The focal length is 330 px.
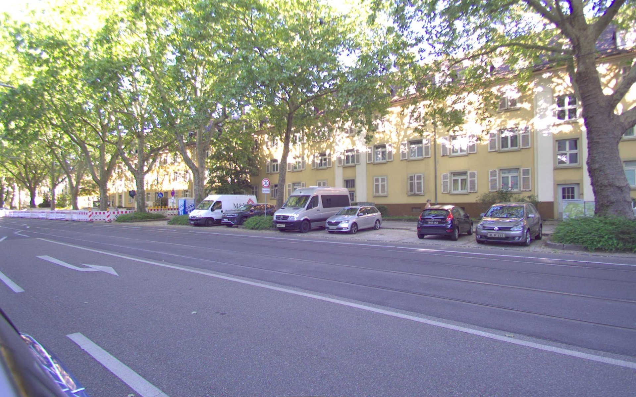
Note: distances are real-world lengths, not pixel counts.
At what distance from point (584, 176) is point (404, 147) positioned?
12404 millimetres

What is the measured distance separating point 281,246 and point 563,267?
8.04 metres

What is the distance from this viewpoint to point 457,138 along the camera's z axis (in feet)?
87.3

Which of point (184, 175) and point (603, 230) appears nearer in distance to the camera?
point (603, 230)

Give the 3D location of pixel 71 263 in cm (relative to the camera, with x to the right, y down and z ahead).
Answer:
(-630, 168, 862)

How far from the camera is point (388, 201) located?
2968 centimetres

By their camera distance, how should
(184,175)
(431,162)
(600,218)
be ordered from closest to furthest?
(600,218), (431,162), (184,175)

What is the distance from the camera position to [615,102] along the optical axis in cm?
1154

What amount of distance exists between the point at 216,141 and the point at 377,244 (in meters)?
28.3

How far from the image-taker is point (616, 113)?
11.8 m

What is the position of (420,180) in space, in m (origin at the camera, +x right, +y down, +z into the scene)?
(9.04, -1.41, 27.84)

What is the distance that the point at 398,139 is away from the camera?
2916 cm

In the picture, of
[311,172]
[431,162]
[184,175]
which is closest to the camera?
[431,162]

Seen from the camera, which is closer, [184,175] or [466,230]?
[466,230]

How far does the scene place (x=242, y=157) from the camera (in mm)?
37645

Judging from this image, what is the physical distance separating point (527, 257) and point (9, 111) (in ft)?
122

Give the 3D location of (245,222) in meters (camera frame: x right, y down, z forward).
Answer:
(-4.69, 1.67, 22.95)

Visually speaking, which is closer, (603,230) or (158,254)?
(158,254)

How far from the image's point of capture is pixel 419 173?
27.9 m

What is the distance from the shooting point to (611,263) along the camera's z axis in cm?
780

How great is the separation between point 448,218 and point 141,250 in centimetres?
1163

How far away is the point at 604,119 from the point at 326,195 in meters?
12.9

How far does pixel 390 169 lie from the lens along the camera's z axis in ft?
97.2
